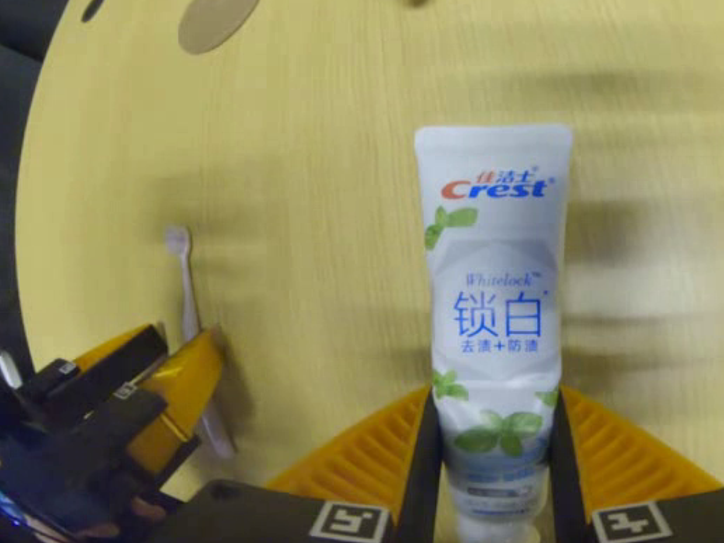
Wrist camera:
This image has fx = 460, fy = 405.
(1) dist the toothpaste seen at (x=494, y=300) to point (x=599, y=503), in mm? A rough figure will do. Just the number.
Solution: 61
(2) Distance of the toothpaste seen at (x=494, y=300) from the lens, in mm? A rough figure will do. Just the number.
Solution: 112
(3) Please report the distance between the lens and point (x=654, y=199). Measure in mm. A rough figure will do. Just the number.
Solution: 186
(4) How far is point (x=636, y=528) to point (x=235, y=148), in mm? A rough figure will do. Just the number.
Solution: 312
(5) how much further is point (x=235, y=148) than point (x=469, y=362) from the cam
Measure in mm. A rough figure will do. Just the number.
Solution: 184
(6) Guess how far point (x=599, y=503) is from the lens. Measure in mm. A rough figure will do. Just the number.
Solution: 74
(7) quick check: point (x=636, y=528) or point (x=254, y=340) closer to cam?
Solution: point (x=636, y=528)
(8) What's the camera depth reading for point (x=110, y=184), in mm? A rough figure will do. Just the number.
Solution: 373
